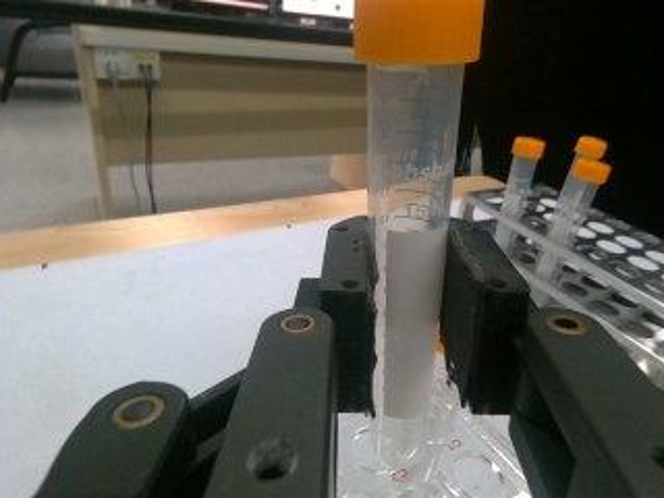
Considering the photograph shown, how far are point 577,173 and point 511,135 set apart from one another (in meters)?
1.219

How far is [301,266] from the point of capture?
1.240 ft

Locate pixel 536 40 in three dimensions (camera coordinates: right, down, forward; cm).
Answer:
(58.6, -59.7, 125.2)

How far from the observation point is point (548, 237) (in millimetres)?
310

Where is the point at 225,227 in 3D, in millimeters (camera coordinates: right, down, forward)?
(-107, -22, 464)

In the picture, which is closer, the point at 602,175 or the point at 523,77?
the point at 602,175

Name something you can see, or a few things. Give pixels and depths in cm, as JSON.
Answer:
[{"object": "tube", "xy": [411, 208], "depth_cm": 7.4}]

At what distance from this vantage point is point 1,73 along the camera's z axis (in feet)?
11.270

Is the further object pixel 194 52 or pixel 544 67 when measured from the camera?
pixel 194 52

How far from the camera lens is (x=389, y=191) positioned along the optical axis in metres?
0.074

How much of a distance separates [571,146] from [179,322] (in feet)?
4.067

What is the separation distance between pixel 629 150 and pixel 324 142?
3.308 feet

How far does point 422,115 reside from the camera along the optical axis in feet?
0.224

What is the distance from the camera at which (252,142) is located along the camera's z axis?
1.595m

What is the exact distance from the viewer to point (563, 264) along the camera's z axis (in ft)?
1.013

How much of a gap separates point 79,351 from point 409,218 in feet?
0.857

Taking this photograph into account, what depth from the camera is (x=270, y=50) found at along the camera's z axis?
1.447m

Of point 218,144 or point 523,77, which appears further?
point 218,144
